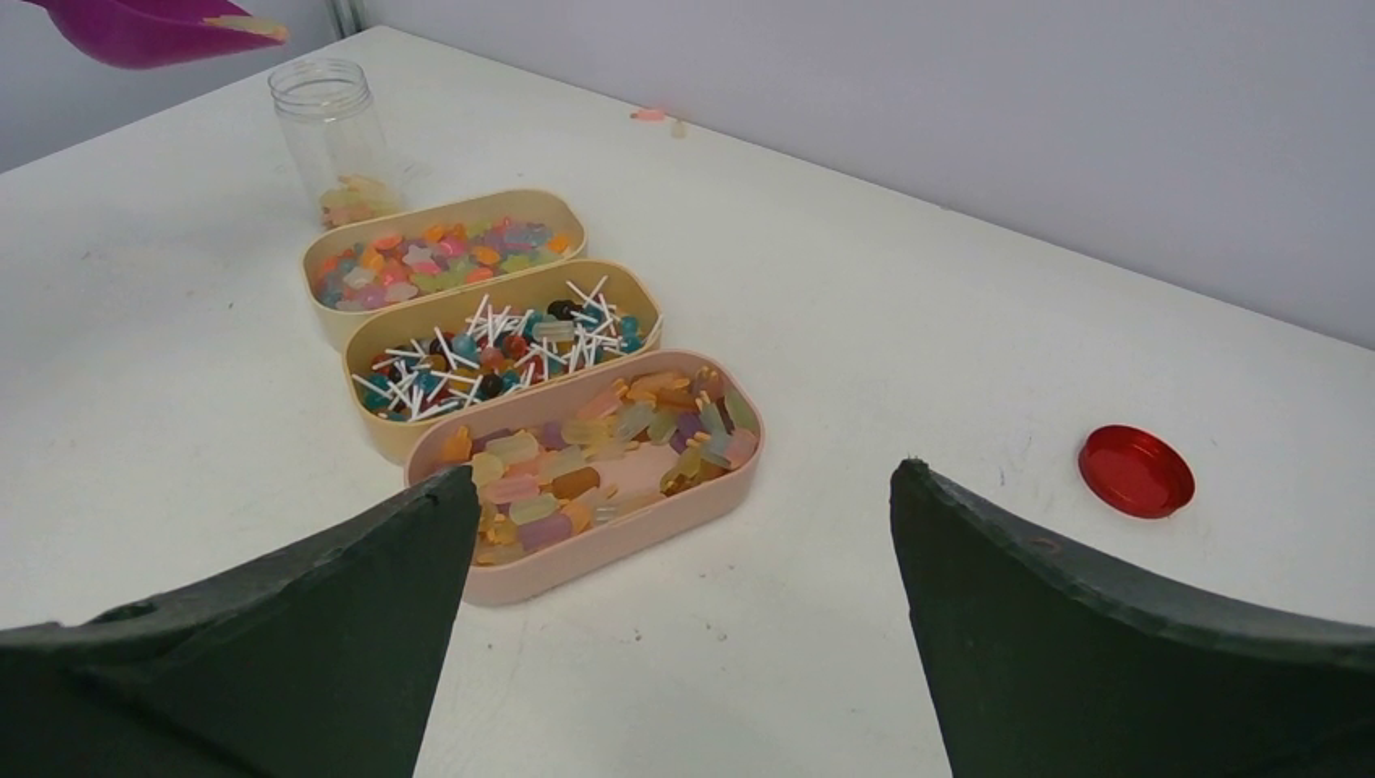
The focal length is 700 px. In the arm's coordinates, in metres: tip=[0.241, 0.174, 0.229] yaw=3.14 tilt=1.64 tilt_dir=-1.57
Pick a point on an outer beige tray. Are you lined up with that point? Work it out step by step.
Outer beige tray: pixel (498, 584)
Spot straight below the gripper: (659, 774)
Offset right in the picture ≈ -0.079 m
Offset up in the picture ≈ 0.074 m
Picture right, in the arm's axes = (cos(yaw), sin(yaw)) = (cos(3.14), sin(3.14)) = (-1.000, 0.002)
Picture up, in the arm's axes = (-sin(yaw), cos(yaw)) = (-0.002, -1.000)
Move = offset right × picture right + offset up × picture up = -0.079 × (-1.000, 0.002) + 0.074 × (-0.002, -1.000) = (0.079, -0.074) m
New position = tip + move = (0.241, 0.174) + (0.079, -0.074) = (0.320, 0.100) m
Length of the move = √(0.079² + (-0.074)²) = 0.108 m
Lined up (within 0.02 m)? 0.108 ≥ 0.02, so no
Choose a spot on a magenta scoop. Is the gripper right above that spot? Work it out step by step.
Magenta scoop: pixel (135, 33)
Spot straight below the gripper: (659, 774)
Offset right in the picture ≈ -0.284 m
Offset up in the picture ≈ 0.298 m
Picture right, in the arm's axes = (cos(yaw), sin(yaw)) = (cos(3.14), sin(3.14)) = (-1.000, 0.002)
Picture up, in the arm's axes = (-sin(yaw), cos(yaw)) = (-0.002, -1.000)
Move = offset right × picture right + offset up × picture up = -0.284 × (-1.000, 0.002) + 0.298 × (-0.002, -1.000) = (0.283, -0.299) m
New position = tip + move = (0.241, 0.174) + (0.283, -0.299) = (0.524, -0.125) m
Length of the move = √(0.283² + (-0.299)²) = 0.412 m
Lined up (within 0.02 m)? 0.412 ≥ 0.02, so no
